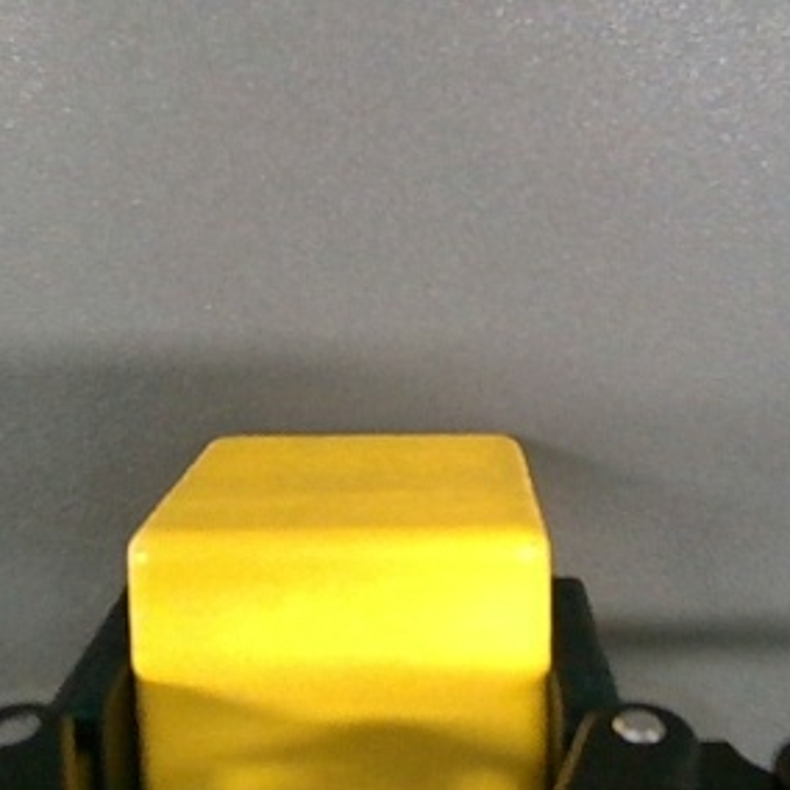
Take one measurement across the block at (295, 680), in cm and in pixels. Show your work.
True size ≈ 4.7 cm
Opposite edges: (137, 680), (552, 680)
Size in the image = 552 - 137 = 415 px
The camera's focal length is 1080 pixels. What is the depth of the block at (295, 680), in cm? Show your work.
Depth = focal length · true size / size in the image = 1080 · 4.7 / 415 = 12.2 cm
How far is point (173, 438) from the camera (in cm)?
17.2
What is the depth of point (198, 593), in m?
0.120
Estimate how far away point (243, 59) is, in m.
0.167
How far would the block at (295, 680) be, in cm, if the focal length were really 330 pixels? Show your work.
Depth = focal length · true size / size in the image = 330 · 4.7 / 415 = 3.7 cm
